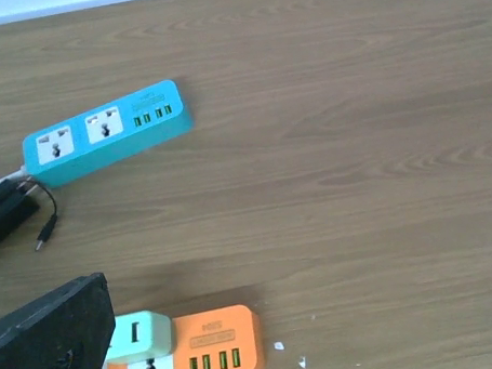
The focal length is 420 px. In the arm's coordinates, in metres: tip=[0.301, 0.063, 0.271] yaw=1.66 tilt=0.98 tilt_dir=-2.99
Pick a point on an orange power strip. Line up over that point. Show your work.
Orange power strip: pixel (218, 348)
Going straight down, the gripper lands at: (339, 368)
Gap right in the image: about -0.086 m
Gap up in the image: about 0.012 m
Image right, in the arm's axes = (cos(yaw), sin(yaw)) = (cos(1.66), sin(1.66)) = (-0.089, 0.996)
Image up, in the arm's axes = (-sin(yaw), cos(yaw)) = (-0.996, -0.089)
Move = gap right * image right + gap up * image up = -0.086 * (-0.089, 0.996) + 0.012 * (-0.996, -0.089) = (-0.004, -0.087) m
Goal = tip + move = (0.301, 0.063) + (-0.004, -0.087) = (0.297, -0.024) m
Distance to move = sqrt((-0.004)^2 + (-0.087)^2) = 0.087 m
Lined up to begin with (within 0.02 m)? 0.087 >= 0.02, so no
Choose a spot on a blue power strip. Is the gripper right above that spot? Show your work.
Blue power strip: pixel (91, 141)
Going straight down, the gripper lands at: (339, 368)
Gap right in the image: about -0.227 m
Gap up in the image: about 0.196 m
Image right, in the arm's axes = (cos(yaw), sin(yaw)) = (cos(1.66), sin(1.66)) = (-0.089, 0.996)
Image up, in the arm's axes = (-sin(yaw), cos(yaw)) = (-0.996, -0.089)
Move = gap right * image right + gap up * image up = -0.227 * (-0.089, 0.996) + 0.196 * (-0.996, -0.089) = (-0.175, -0.244) m
Goal = tip + move = (0.301, 0.063) + (-0.175, -0.244) = (0.126, -0.181) m
Distance to move = sqrt((-0.175)^2 + (-0.244)^2) = 0.300 m
Lined up (within 0.02 m)? 0.300 >= 0.02, so no
